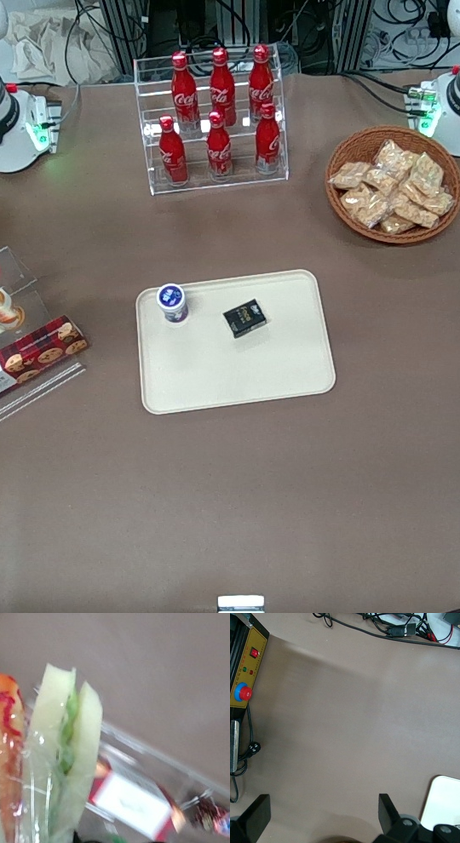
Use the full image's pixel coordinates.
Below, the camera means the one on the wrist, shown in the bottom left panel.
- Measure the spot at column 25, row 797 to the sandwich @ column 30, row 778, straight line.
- 0.7 centimeters
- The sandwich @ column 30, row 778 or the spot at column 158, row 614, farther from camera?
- the spot at column 158, row 614
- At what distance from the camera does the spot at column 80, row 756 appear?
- 13.7 centimeters
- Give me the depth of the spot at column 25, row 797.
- 11.8 centimeters
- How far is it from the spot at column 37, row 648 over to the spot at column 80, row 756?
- 34.8 centimeters
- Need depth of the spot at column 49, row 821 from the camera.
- 12.0 centimeters
